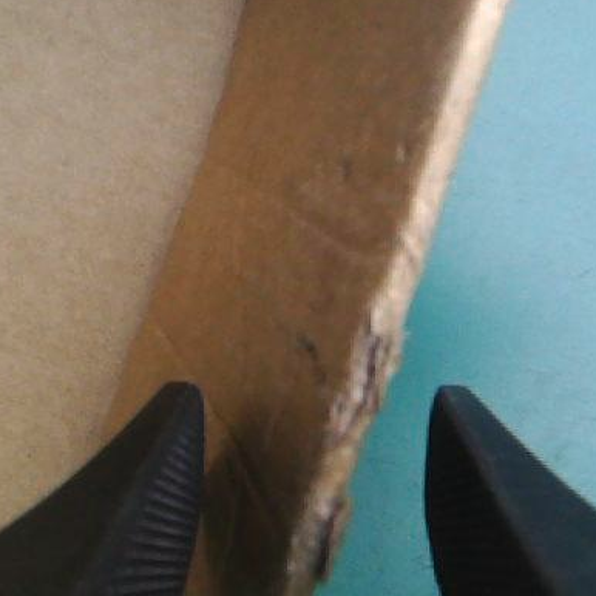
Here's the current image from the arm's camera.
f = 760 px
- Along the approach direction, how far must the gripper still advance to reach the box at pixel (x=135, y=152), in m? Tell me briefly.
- Approximately 0.076 meters.
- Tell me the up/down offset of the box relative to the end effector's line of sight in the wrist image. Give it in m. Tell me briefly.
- The box is 0.028 meters up.
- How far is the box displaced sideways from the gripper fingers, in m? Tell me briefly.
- Just about 0.043 meters to the left.
